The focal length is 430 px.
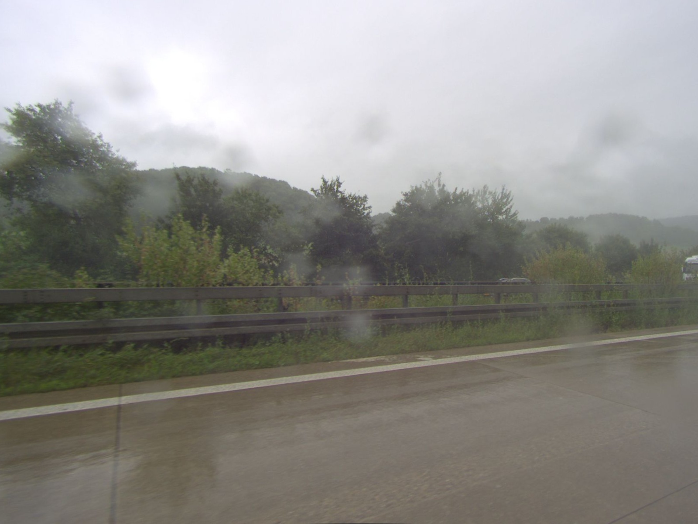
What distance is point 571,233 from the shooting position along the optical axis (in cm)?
4796

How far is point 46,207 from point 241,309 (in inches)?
1034

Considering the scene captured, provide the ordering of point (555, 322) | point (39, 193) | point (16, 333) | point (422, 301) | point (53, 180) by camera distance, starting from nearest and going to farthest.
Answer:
point (16, 333), point (422, 301), point (555, 322), point (53, 180), point (39, 193)

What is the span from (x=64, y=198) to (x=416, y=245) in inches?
1045

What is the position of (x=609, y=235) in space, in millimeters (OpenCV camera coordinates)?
(34269, -3352, 55266)

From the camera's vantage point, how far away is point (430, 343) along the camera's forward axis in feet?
26.2

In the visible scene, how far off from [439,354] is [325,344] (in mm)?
2346

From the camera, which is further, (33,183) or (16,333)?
(33,183)

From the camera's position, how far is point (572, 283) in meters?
13.0

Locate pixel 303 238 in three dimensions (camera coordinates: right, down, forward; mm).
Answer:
(-3561, -1802, 34253)

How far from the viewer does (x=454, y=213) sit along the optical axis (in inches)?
1543

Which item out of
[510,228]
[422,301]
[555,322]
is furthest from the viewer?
[510,228]

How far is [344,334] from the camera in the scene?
7745 millimetres

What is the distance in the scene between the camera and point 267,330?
698 centimetres

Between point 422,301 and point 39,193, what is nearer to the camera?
point 422,301

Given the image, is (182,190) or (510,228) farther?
(510,228)

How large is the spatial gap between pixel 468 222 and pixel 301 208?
660 inches

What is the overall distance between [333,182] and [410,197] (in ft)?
26.4

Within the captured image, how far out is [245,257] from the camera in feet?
24.4

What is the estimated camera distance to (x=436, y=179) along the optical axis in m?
41.3

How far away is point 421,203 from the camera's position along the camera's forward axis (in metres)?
38.4

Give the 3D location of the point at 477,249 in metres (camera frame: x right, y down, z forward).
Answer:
(12.70, -1.15, 41.94)

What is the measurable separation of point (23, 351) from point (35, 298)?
25.6 inches
